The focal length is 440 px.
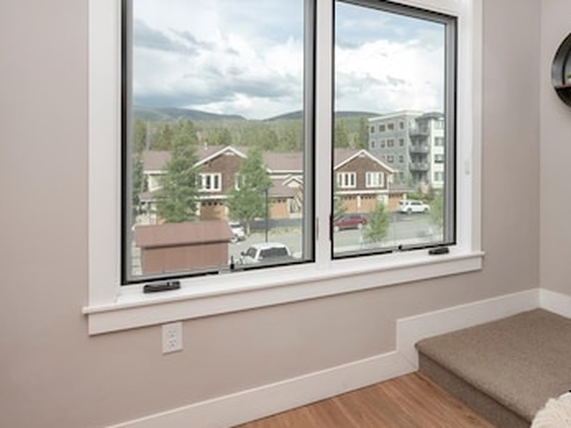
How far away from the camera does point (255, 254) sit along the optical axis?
7.27 feet

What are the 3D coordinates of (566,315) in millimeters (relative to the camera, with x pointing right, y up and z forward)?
(1742, -637, 2496)

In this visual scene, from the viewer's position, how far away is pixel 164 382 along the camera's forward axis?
1.98 m

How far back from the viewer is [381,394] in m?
2.22

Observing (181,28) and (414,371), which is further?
(414,371)

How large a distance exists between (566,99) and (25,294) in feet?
9.18

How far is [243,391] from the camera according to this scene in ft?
6.87

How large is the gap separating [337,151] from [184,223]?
81cm

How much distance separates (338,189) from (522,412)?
1.29m

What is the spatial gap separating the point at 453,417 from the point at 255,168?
147 cm

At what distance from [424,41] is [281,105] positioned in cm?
98

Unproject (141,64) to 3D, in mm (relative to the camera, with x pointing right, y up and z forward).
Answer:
(-586, 641, 1938)

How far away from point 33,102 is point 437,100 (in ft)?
6.40

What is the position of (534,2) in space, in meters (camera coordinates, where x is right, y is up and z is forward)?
(1.60, 1.37, 2.44)

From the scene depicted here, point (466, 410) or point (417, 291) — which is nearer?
point (466, 410)

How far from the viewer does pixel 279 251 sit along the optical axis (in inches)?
88.4

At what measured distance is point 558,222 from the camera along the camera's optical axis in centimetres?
251

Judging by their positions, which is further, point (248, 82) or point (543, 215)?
point (543, 215)

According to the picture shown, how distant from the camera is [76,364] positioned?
1.87 metres

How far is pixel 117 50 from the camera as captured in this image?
1.77 m

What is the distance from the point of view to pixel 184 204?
207 cm
